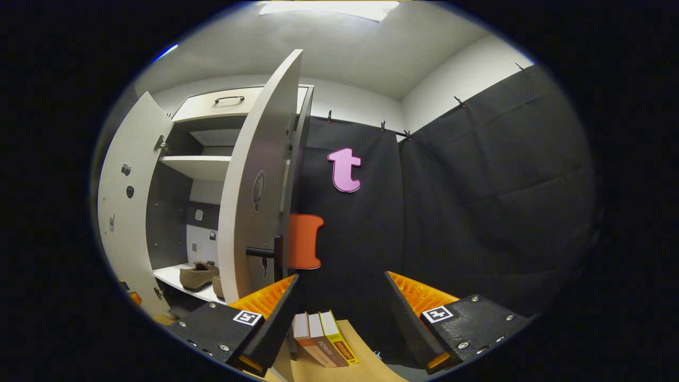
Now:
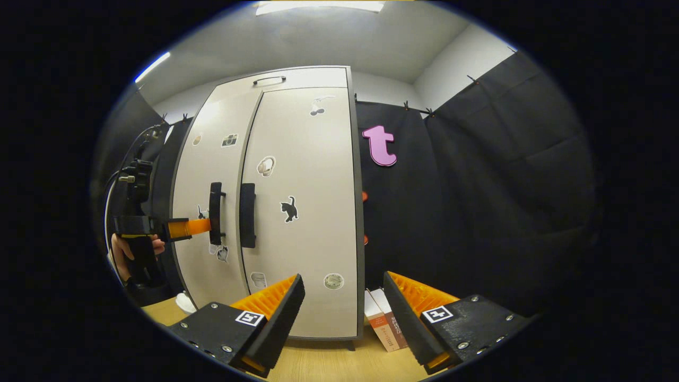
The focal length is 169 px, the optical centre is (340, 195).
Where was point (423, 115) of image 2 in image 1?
[399, 138]
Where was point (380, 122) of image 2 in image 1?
[350, 144]
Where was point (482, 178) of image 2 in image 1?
[449, 213]
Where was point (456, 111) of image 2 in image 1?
[434, 137]
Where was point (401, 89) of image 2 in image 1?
[386, 106]
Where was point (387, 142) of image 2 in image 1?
[353, 166]
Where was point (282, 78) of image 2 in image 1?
[241, 99]
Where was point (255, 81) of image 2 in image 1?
[217, 100]
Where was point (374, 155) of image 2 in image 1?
[336, 180]
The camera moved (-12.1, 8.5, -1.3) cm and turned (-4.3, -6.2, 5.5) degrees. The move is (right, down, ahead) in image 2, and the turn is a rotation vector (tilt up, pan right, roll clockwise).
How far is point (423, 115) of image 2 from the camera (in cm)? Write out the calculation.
Same point in image 1: (399, 138)
Lens distortion: too large to triangulate
Depth ≈ 97.8 cm
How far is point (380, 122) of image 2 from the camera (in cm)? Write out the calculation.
Same point in image 1: (350, 144)
Lens distortion: too large to triangulate
Depth ≈ 91.8 cm
